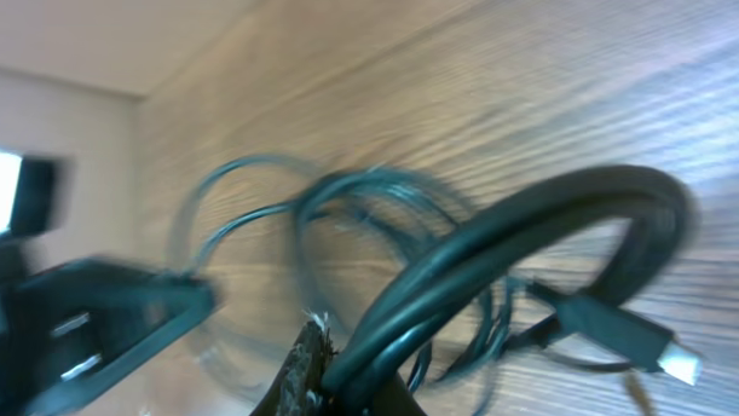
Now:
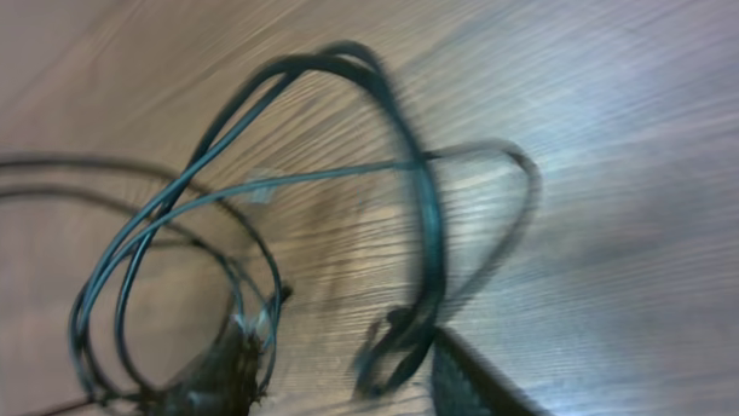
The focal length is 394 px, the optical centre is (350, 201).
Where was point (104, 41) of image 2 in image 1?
[268, 18]
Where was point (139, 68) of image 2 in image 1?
[298, 49]
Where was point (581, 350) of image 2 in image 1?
out of view
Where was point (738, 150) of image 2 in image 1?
out of view
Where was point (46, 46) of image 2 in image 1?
[215, 20]
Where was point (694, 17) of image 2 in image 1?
out of view
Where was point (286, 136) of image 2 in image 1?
[455, 145]
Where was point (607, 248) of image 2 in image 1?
out of view
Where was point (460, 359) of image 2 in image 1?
on the gripper
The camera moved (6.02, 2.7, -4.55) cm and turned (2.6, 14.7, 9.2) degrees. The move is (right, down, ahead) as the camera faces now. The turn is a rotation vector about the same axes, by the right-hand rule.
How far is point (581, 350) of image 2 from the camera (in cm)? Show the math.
In image 1: out of view, so can't triangulate
Depth ~ 28.2 cm
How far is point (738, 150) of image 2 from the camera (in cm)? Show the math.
In image 1: out of view, so can't triangulate
Depth ~ 23.7 cm
